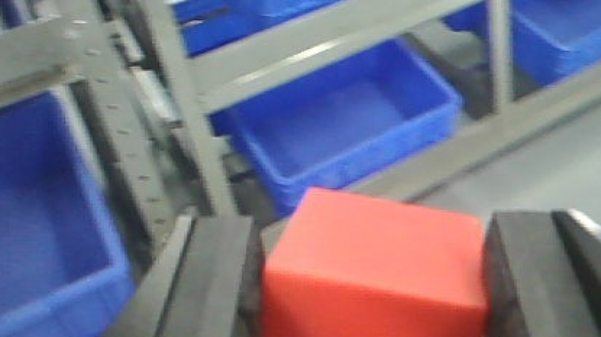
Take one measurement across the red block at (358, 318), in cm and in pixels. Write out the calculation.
True size: about 3.1 cm
Edge pixels: (264, 312), (482, 328)
Apparent size = sqrt((482 - 264)^2 + (328 - 312)^2) = 219 px
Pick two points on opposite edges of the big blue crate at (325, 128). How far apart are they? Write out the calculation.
True size: about 40.7 cm
Edge pixels: (254, 163), (437, 76)
Apparent size = sqrt((437 - 254)^2 + (163 - 76)^2) = 203 px
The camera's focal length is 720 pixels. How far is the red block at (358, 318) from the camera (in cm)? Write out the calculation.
Distance = focal length * true size / apparent size = 720 * 3.1 / 219 = 10.2 cm
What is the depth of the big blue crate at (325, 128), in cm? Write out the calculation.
Distance = focal length * true size / apparent size = 720 * 40.7 / 203 = 144.4 cm
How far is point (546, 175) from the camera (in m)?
1.600
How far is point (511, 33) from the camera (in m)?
1.646
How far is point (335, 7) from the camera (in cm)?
116.6
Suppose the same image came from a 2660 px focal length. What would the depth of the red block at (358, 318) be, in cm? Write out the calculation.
Distance = focal length * true size / apparent size = 2660 * 3.1 / 219 = 37.7 cm
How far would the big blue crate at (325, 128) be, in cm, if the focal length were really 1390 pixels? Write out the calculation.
Distance = focal length * true size / apparent size = 1390 * 40.7 / 203 = 278.7 cm
